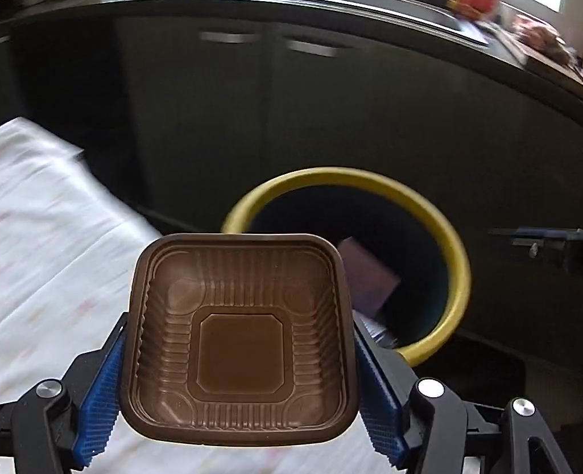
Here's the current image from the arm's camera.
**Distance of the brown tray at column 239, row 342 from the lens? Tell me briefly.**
108 mm, roughly.

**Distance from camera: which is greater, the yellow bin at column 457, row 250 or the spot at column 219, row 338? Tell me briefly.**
That would be the yellow bin at column 457, row 250.

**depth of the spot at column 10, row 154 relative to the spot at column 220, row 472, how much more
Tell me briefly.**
The gap is 143 mm.

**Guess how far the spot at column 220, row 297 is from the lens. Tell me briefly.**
Looks like 117 mm.

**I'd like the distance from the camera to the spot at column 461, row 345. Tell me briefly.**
946 mm or so.

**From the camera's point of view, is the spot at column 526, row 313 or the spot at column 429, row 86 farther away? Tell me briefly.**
I think the spot at column 526, row 313.

